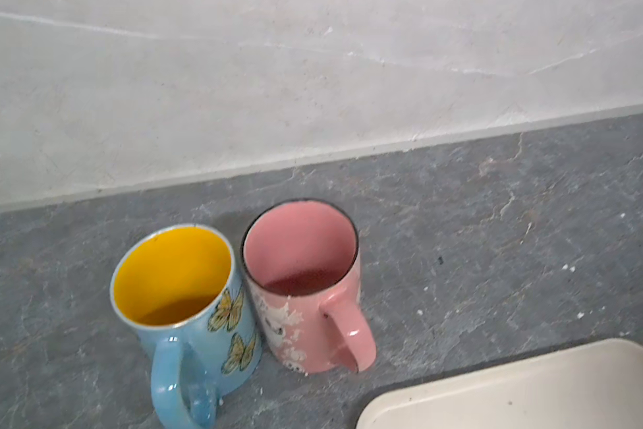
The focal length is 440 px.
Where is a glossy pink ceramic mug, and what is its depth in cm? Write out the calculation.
Position in the image: (301, 245)
Edges: (292, 201), (319, 371)
Apparent size = sqrt((319 - 292)^2 + (371 - 201)^2) = 172 px
Physical size: about 13.4 cm
Depth = focal length * physical size / apparent size = 440 * 13.4 / 172 = 34.3 cm
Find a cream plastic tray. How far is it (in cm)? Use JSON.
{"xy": [591, 402], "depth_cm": 36.8}
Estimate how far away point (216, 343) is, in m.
0.317
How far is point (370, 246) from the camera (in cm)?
47.6
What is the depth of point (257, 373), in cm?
38.7
